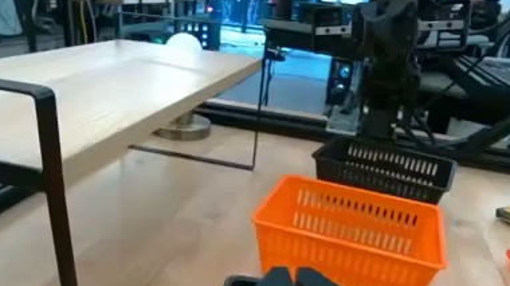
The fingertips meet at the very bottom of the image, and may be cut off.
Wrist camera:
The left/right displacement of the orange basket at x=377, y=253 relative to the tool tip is 85 mm to the right.
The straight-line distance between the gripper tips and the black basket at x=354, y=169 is 415 mm.
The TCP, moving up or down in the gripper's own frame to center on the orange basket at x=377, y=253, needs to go 88 mm down.
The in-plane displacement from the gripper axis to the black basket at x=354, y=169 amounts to 111 mm to the right and 77 mm down.
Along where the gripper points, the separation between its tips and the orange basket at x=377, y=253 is 196 mm.
